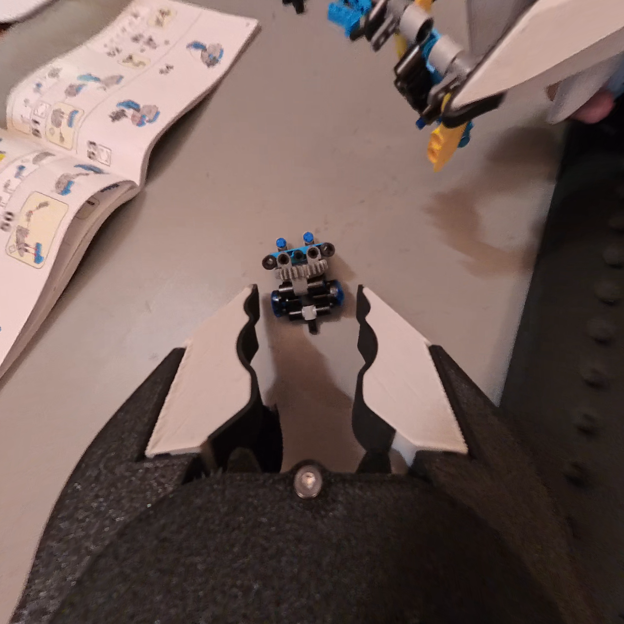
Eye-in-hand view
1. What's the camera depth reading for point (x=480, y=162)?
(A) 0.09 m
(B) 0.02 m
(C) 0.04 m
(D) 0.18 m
D
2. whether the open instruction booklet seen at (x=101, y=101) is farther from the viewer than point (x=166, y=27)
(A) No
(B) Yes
A
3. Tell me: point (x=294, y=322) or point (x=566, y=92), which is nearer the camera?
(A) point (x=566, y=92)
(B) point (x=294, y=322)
A
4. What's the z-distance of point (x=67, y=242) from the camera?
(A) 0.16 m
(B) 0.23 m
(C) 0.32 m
A
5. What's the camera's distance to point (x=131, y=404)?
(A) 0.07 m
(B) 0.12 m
A
